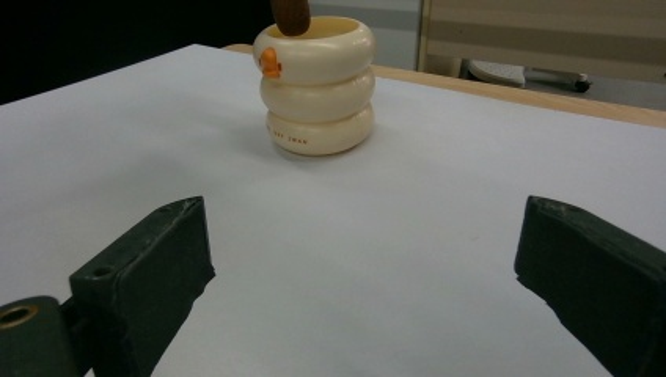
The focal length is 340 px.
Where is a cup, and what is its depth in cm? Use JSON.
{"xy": [313, 65], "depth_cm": 25.3}
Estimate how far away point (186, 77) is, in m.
0.500
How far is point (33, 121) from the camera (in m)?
0.408
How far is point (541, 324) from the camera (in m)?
0.172
